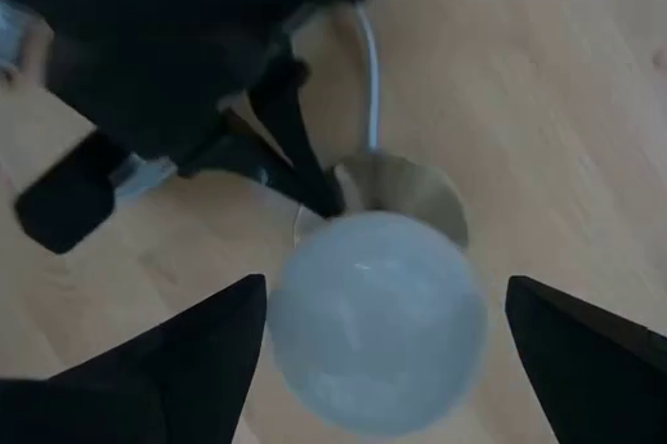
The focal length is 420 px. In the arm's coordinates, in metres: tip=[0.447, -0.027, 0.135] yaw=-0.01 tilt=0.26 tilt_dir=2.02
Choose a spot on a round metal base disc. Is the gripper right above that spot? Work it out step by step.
Round metal base disc: at (388, 184)
Where the gripper would land: (391, 217)
Offset right in the picture ≈ -0.002 m
Offset up in the picture ≈ 0.019 m
Picture right, in the arm's axes = (cos(yaw), sin(yaw)) = (cos(-0.01), sin(-0.01)) = (1.000, -0.010)
Picture up, in the arm's axes = (-sin(yaw), cos(yaw)) = (0.010, 1.000)
Move = offset right × picture right + offset up × picture up = -0.002 × (1.000, -0.010) + 0.019 × (0.010, 1.000) = (-0.002, 0.019) m
Goal = tip + move = (0.447, -0.027) + (-0.002, 0.019) = (0.445, -0.008) m
Distance to move = √((-0.002)² + 0.019²) = 0.019 m
Lined up (within 0.02 m)? 0.019 < 0.02, so yes
